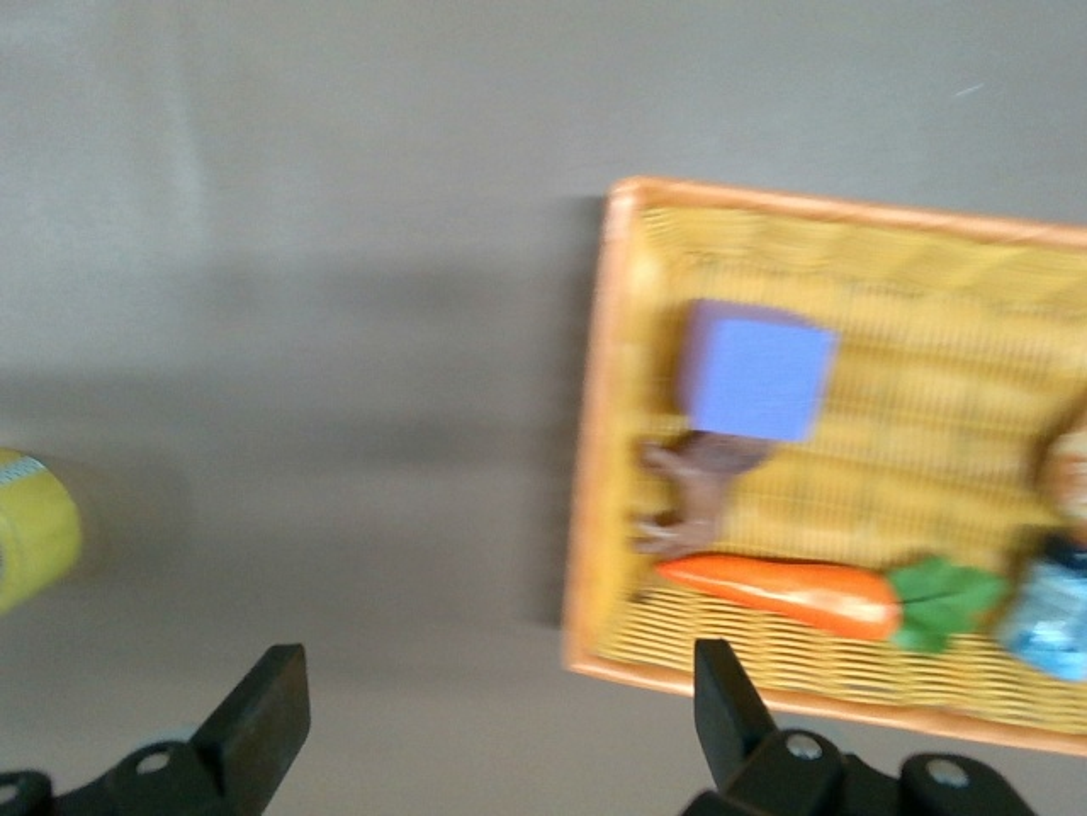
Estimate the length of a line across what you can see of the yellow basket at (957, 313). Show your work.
Actual size: about 28.4 cm
Opposite edges: (819, 713), (878, 206)
Apparent size = sqrt((878 - 819)^2 + (713 - 206)^2) = 510 px
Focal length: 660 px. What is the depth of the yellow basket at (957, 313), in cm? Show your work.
Distance = focal length * actual size / apparent size = 660 * 28.4 / 510 = 36.8 cm
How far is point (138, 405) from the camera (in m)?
0.442
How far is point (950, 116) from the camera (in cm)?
36.8
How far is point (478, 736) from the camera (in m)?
0.480
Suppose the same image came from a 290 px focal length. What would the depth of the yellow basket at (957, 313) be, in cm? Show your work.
Distance = focal length * actual size / apparent size = 290 * 28.4 / 510 = 16.1 cm
